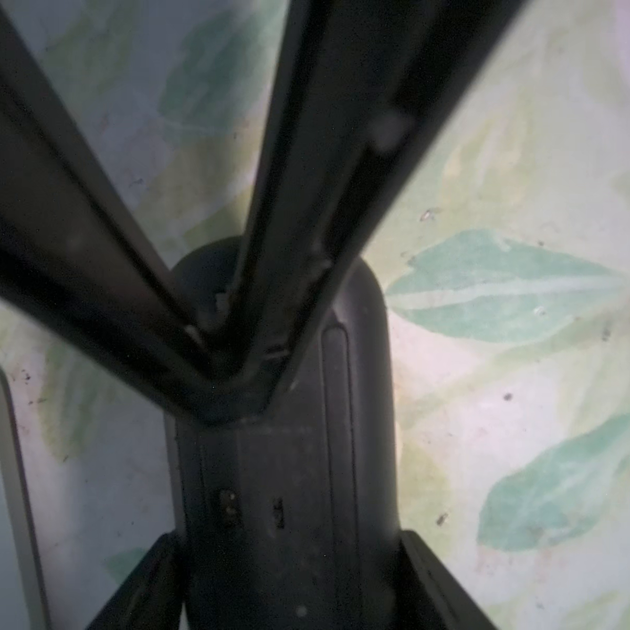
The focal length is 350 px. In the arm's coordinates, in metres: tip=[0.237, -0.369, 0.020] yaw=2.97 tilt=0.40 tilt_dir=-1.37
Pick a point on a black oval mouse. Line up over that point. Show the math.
Black oval mouse: pixel (276, 491)
Going straight down, the gripper lands at: (289, 537)
Gap right in the picture ≈ 0.001 m
Gap up in the picture ≈ 0.024 m
Picture right, in the arm's axes = (cos(yaw), sin(yaw)) = (cos(2.97), sin(2.97)) = (-0.985, 0.171)
Picture up, in the arm's axes = (-sin(yaw), cos(yaw)) = (-0.171, -0.985)
Move = gap right × picture right + gap up × picture up = 0.001 × (-0.985, 0.171) + 0.024 × (-0.171, -0.985) = (-0.005, -0.023) m
Goal = tip + move = (0.237, -0.369) + (-0.005, -0.023) = (0.232, -0.392) m
Length of the move = √((-0.005)² + (-0.023)²) = 0.024 m
Lined up to begin with (within 0.02 m)? 0.024 ≥ 0.02, so no
